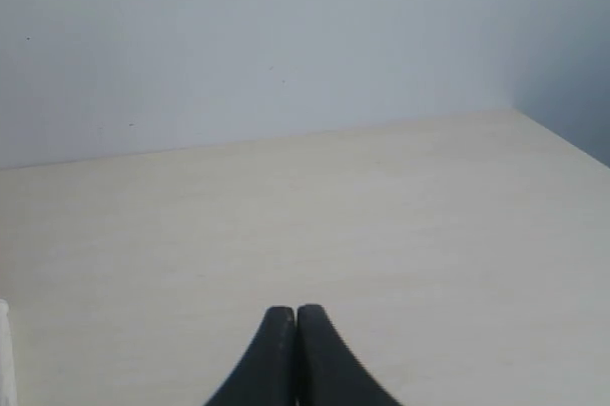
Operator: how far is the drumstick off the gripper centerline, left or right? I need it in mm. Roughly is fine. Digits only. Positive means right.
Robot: -190
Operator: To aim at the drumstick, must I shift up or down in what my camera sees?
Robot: down
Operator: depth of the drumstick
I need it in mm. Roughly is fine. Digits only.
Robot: 337
